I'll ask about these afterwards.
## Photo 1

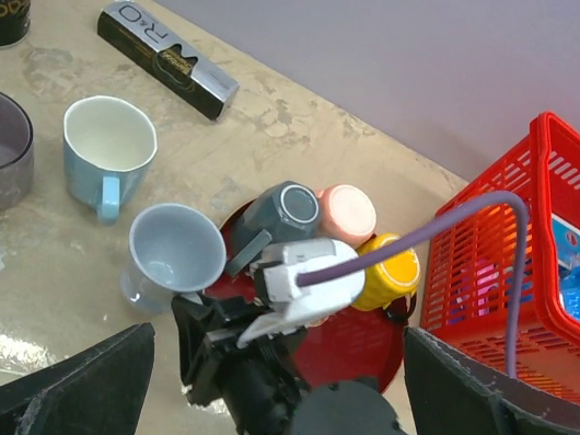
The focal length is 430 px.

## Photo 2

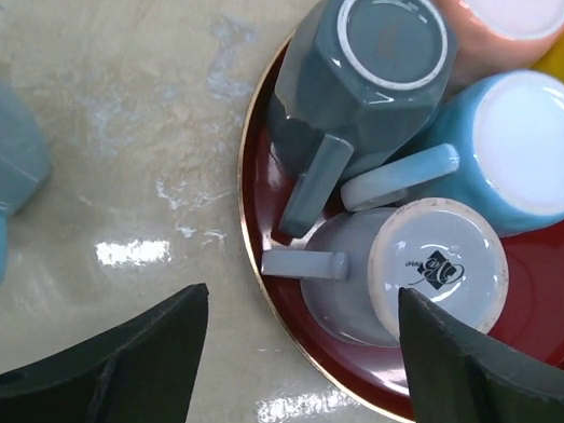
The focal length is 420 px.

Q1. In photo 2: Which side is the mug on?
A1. right

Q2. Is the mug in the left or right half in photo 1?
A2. left

